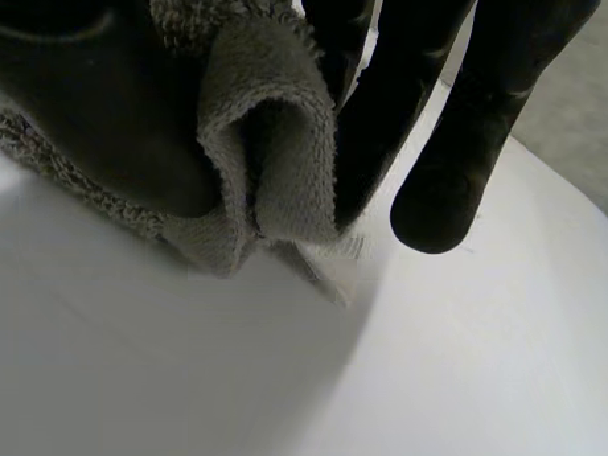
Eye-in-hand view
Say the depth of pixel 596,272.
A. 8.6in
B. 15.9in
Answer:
B. 15.9in
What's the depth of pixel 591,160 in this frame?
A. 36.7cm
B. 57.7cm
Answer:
B. 57.7cm
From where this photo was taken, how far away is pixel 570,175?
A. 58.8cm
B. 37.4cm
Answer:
A. 58.8cm
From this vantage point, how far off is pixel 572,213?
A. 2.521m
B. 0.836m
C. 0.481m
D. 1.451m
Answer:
C. 0.481m
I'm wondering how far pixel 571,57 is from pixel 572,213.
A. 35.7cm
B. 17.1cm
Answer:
B. 17.1cm
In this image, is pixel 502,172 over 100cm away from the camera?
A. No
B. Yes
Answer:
A. No
